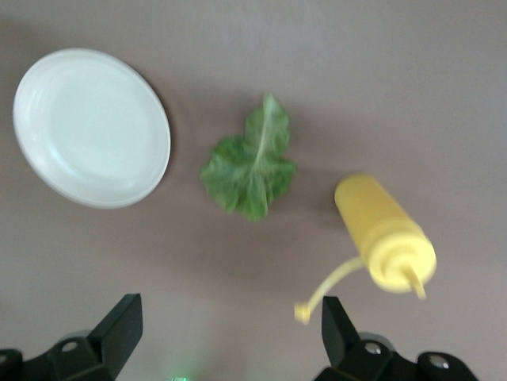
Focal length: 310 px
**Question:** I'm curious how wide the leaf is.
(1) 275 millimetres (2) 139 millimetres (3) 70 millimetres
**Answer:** 2

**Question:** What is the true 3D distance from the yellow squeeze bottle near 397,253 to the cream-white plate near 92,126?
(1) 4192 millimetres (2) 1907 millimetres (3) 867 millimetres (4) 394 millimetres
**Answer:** 4

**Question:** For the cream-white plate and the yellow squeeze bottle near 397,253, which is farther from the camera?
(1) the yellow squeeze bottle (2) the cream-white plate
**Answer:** 2

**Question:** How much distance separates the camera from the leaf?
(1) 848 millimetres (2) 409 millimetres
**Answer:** 2

